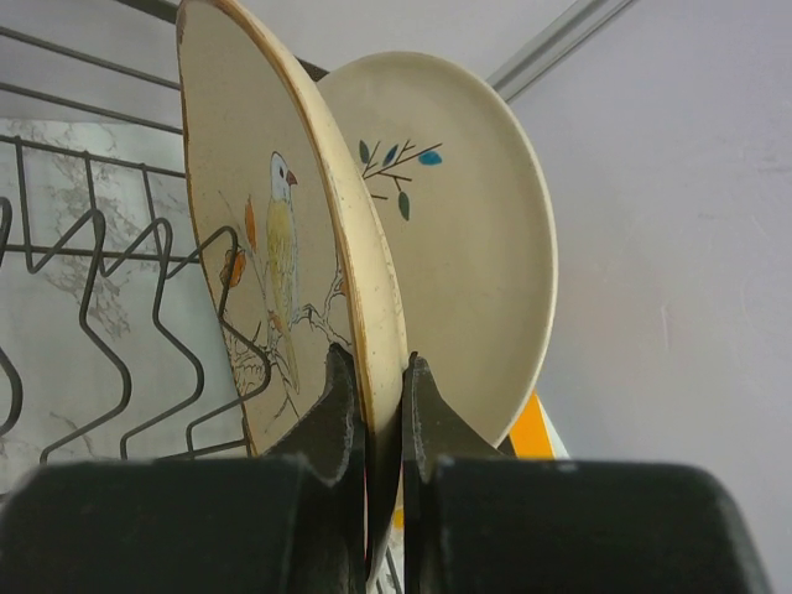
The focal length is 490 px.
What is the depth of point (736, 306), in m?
0.459
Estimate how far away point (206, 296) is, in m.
0.304
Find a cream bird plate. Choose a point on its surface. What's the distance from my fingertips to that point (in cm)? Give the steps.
Where the fingertips would meet: pixel (387, 365), depth ~ 14.9 cm
Cream bird plate: pixel (447, 160), depth ~ 18.8 cm
Ahead = object depth - fingertip depth = 18.8 - 14.9 = 3.9 cm
Right of the fingertips ~ 2.3 cm
Down from the fingertips ~ -7.4 cm
Straight-line distance = sqrt(ahead**2 + right**2 + down**2) = sqrt(3.9**2 + 2.3**2 + (-7.4)**2) = 8.7 cm
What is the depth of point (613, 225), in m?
0.507
